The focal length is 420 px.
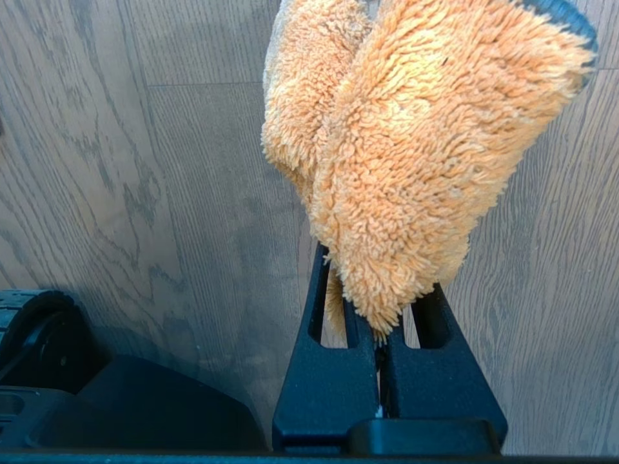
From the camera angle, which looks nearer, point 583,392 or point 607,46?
point 607,46

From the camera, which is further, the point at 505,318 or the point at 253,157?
the point at 505,318

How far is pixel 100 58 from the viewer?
386 mm

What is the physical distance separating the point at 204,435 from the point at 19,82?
40.4 centimetres

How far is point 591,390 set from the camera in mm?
522

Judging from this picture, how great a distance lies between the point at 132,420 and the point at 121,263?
16.8 cm

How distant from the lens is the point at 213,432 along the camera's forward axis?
478 mm

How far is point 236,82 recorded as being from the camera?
0.388m

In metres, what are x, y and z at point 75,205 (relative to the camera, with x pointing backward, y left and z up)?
(-0.450, 0.249, 0.028)

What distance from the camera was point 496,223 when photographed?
433 mm

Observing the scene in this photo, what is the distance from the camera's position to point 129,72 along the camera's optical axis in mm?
390

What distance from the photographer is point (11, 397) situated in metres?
0.358

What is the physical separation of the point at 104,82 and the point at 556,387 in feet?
2.082

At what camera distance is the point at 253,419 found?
0.557 metres

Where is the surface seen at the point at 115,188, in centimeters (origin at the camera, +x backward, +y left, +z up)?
(-43.9, 20.3, 4.6)

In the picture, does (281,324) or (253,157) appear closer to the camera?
(253,157)

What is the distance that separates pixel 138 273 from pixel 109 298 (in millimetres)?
54
